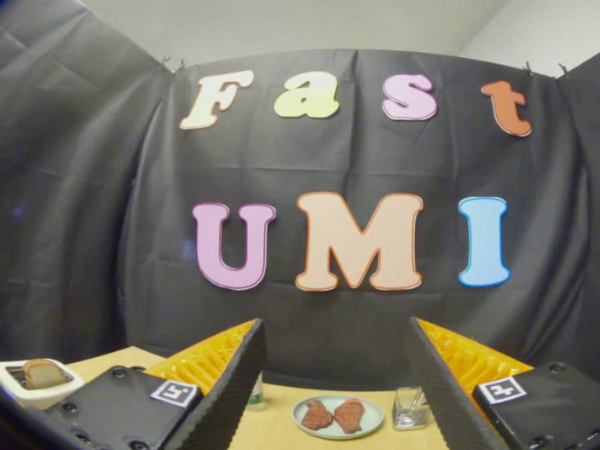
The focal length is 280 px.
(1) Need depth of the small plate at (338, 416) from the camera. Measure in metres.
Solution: 0.474
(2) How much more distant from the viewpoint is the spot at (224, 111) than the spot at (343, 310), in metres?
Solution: 0.216
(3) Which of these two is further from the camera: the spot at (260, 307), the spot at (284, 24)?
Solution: spot at (284, 24)
